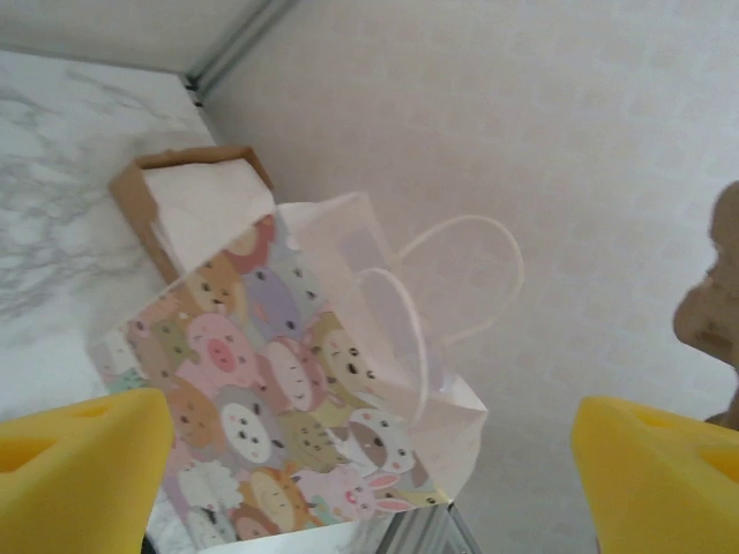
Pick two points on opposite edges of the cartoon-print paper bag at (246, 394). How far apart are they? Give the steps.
True span ≈ 20.4 cm
Edge pixels: (180, 282), (323, 524)
Span in the image = √((323 - 180)² + (524 - 282)²) = 281 px
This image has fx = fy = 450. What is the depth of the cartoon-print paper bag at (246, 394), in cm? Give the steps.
Depth = focal length × true span / span in the image = 450 × 20.4 / 281 = 32.7 cm
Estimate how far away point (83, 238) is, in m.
0.444
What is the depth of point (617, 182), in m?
0.527
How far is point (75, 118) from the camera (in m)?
0.495
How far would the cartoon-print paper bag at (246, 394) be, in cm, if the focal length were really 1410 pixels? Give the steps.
Depth = focal length × true span / span in the image = 1410 × 20.4 / 281 = 102.4 cm
